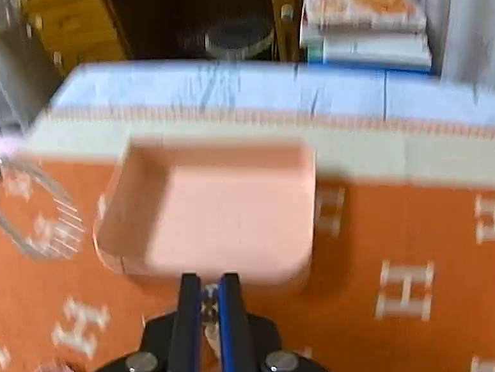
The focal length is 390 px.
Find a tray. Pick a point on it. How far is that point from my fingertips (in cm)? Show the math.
Where the fingertips would meet: pixel (211, 290), depth ≈ 12.9 cm
Tray: pixel (224, 209), depth ≈ 36.2 cm
Forward = object depth − fingertip depth = 36.2 − 12.9 = 23.3 cm
Right of the fingertips ≈ 1.5 cm
Down from the fingertips ≈ -1.2 cm
Straight-line distance = √(forward² + right² + down²) = √(23.3² + 1.5² + (-1.2)²) = 23.4 cm
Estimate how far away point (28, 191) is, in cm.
43.9
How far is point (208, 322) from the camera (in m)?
0.12
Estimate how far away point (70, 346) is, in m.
0.31
